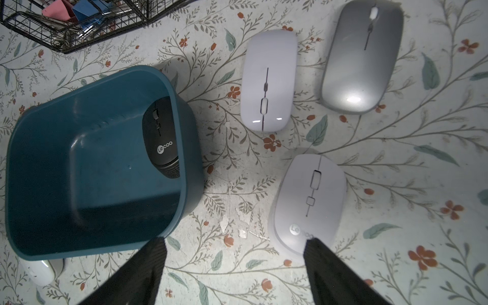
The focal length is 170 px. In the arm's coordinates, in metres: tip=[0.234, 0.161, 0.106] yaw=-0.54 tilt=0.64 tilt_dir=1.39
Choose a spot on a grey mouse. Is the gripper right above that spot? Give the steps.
Grey mouse: at (363, 54)
Going straight down, the gripper lands at: (261, 210)
Error right in the image ≈ 0.102 m
Error up in the image ≈ 0.141 m
Image right, in the arm's axes = (cos(yaw), sin(yaw)) = (cos(-0.54), sin(-0.54)) = (0.858, -0.514)
Image up, in the arm's axes = (-sin(yaw), cos(yaw)) = (0.514, 0.858)
Move = error right × image right + error up × image up = 0.102 × (0.858, -0.514) + 0.141 × (0.514, 0.858) = (0.160, 0.069) m
Target = tip + move = (0.234, 0.161) + (0.160, 0.069) = (0.394, 0.230) m
Length of the move = √(0.160² + 0.069²) = 0.174 m
Lined up (within 0.02 m)? 0.174 ≥ 0.02, so no
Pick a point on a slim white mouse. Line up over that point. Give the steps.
Slim white mouse: at (43, 271)
Going straight down, the gripper lands at: (261, 210)
Error right in the image ≈ -0.339 m
Error up in the image ≈ -0.104 m
Image right, in the arm's axes = (cos(yaw), sin(yaw)) = (cos(-0.54), sin(-0.54)) = (0.858, -0.514)
Image up, in the arm's axes = (-sin(yaw), cos(yaw)) = (0.514, 0.858)
Move = error right × image right + error up × image up = -0.339 × (0.858, -0.514) + (-0.104) × (0.514, 0.858) = (-0.344, 0.085) m
Target = tip + move = (0.234, 0.161) + (-0.344, 0.085) = (-0.110, 0.246) m
Length of the move = √((-0.344)² + 0.085²) = 0.354 m
Lined up before moving (within 0.02 m)? 0.354 ≥ 0.02, so no
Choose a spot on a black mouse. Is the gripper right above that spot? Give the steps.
Black mouse: at (158, 123)
Going straight down, the gripper lands at: (261, 210)
Error right in the image ≈ -0.112 m
Error up in the image ≈ 0.091 m
Image right, in the arm's axes = (cos(yaw), sin(yaw)) = (cos(-0.54), sin(-0.54)) = (0.858, -0.514)
Image up, in the arm's axes = (-sin(yaw), cos(yaw)) = (0.514, 0.858)
Move = error right × image right + error up × image up = -0.112 × (0.858, -0.514) + 0.091 × (0.514, 0.858) = (-0.049, 0.136) m
Target = tip + move = (0.234, 0.161) + (-0.049, 0.136) = (0.185, 0.297) m
Length of the move = √((-0.049)² + 0.136²) = 0.145 m
Lined up (within 0.02 m)? 0.145 ≥ 0.02, so no
